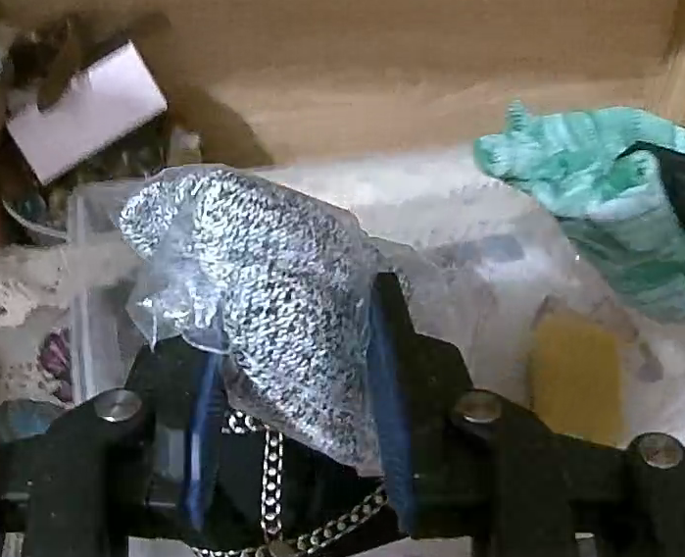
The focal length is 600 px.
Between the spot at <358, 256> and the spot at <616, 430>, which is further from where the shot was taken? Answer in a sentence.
I think the spot at <616, 430>.
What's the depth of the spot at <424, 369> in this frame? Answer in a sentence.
That's 94 mm.
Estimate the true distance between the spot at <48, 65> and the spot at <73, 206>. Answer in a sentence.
It comes to 71 mm.
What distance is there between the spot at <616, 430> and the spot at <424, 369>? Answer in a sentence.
I'd say 169 mm.
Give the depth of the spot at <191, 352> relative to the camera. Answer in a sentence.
I'd say 96 mm.
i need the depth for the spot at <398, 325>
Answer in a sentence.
The camera is 104 mm from the spot at <398, 325>.
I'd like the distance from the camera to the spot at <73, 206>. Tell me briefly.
Maybe 208 mm.
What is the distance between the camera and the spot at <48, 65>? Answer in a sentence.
The depth is 225 mm.
